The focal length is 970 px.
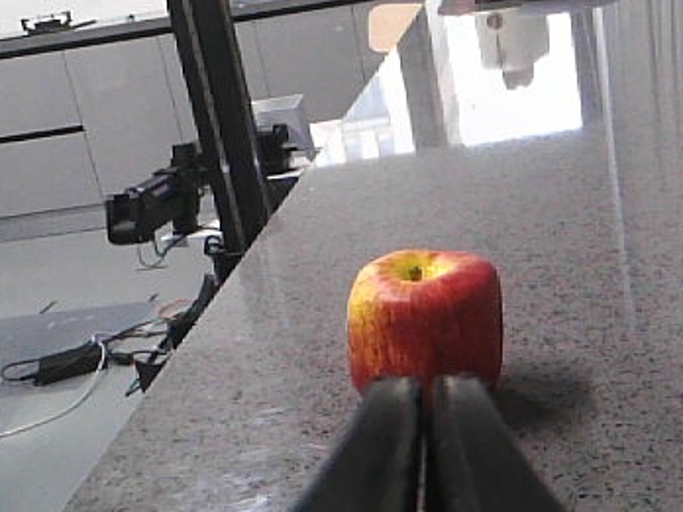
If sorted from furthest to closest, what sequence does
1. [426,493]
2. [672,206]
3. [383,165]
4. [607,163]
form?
[383,165] > [607,163] > [672,206] > [426,493]

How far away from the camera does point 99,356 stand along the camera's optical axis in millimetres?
2945

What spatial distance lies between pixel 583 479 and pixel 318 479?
27.2 centimetres

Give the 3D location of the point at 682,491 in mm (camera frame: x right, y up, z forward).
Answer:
(117, -81, 330)

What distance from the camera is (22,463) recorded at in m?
2.42

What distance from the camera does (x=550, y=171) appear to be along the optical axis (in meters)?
0.75

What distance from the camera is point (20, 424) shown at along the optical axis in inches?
103.36

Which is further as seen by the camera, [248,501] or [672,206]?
[672,206]

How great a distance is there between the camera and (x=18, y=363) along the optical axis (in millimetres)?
3040

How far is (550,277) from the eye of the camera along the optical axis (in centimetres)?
54.0

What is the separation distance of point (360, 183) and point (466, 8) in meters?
1.41

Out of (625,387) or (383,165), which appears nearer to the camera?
(625,387)

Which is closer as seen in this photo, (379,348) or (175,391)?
(379,348)

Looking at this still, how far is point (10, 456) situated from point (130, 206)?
0.69 meters

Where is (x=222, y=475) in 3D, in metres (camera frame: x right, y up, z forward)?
(-0.048, -0.089, 0.408)

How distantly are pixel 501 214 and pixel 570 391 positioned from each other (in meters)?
0.27

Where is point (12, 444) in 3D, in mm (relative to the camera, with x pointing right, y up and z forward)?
(-805, -462, 2520)

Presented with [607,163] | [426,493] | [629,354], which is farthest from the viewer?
[607,163]

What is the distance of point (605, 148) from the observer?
784mm

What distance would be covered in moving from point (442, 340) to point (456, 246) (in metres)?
0.25

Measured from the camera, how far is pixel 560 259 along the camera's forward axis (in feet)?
1.85

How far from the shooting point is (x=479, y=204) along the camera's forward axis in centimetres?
70.5

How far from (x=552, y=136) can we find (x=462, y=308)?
52.2 cm
